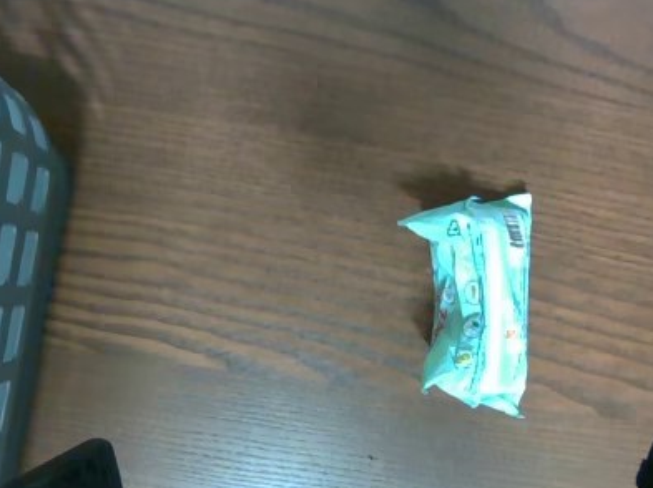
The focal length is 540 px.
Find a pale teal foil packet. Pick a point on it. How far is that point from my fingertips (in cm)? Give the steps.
Where the fingertips would meet: pixel (369, 472), depth ~ 9.5 cm
Pale teal foil packet: pixel (476, 229), depth ~ 28.3 cm
Forward = object depth - fingertip depth = 28.3 - 9.5 = 18.8 cm
Right of the fingertips ~ 5.4 cm
Down from the fingertips ~ -6.1 cm
Total distance = sqrt(forward**2 + right**2 + down**2) = sqrt(18.8**2 + 5.4**2 + (-6.1)**2) = 20.5 cm
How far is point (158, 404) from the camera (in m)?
0.31
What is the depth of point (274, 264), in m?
0.32
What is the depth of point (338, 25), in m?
0.33
